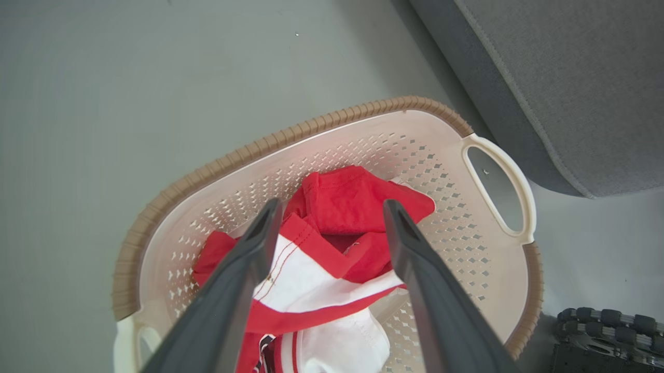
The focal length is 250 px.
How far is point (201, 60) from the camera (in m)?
0.32
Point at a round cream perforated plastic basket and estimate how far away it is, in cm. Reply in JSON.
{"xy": [402, 136], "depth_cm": 25.9}
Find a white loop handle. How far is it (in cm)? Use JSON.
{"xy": [473, 141], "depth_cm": 23.1}
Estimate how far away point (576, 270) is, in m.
0.48
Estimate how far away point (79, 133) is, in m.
0.26
